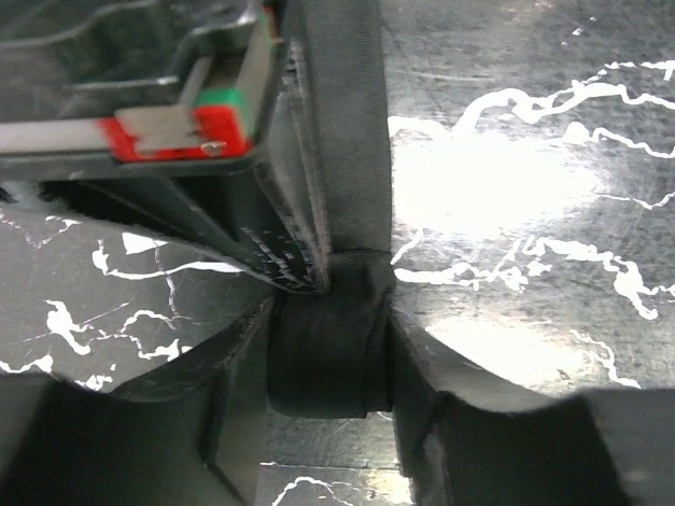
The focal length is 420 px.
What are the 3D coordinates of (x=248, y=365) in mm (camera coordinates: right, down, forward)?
(-22, 27, 102)

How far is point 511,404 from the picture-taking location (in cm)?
6.4

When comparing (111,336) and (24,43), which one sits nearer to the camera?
(24,43)

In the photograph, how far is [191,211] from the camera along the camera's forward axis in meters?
0.104

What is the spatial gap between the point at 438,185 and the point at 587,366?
0.284ft

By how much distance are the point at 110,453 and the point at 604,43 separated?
0.174m

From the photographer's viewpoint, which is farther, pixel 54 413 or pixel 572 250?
pixel 572 250

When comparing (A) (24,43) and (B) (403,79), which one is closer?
(A) (24,43)

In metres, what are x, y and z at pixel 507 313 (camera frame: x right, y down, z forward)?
(0.062, 0.022, 0.151)

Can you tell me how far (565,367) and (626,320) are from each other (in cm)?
2.7

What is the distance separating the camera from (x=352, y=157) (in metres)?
0.144

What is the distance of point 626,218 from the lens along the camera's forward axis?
14.6cm

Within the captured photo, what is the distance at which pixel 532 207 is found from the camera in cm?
14.6

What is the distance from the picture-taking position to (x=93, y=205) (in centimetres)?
10.1

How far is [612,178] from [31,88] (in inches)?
6.38

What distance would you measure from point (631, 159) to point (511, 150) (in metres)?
0.041

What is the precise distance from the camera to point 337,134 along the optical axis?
142 mm

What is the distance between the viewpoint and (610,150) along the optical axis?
0.469 feet

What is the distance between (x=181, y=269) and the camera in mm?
153

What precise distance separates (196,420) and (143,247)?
10.4cm

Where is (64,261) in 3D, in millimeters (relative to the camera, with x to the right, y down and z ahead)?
(-102, 3, 155)
